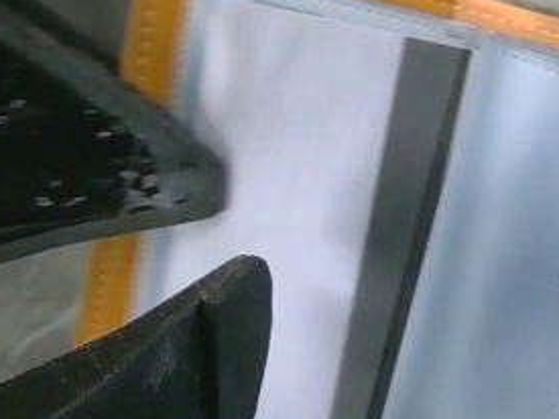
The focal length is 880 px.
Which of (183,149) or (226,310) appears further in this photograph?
(183,149)

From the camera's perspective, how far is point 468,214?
165 mm

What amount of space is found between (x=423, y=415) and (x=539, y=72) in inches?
2.87

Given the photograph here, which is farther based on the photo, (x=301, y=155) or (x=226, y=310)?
(x=301, y=155)

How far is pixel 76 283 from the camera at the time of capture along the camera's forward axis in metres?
0.222

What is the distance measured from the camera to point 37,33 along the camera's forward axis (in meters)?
0.152

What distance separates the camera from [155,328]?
11.7 cm

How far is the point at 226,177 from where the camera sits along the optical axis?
17.5cm

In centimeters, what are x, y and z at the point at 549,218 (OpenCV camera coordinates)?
(5.1, 0.2, 15.9)

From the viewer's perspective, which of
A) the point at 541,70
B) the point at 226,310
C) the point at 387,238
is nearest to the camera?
the point at 226,310

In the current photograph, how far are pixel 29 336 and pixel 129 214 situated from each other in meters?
0.077

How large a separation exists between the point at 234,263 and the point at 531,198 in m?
0.055

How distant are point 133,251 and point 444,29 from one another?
7.6cm

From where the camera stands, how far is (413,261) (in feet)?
0.570

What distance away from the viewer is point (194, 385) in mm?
118

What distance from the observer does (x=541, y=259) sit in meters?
0.162

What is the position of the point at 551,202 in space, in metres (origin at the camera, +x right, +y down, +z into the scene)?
(0.051, -0.001, 0.158)
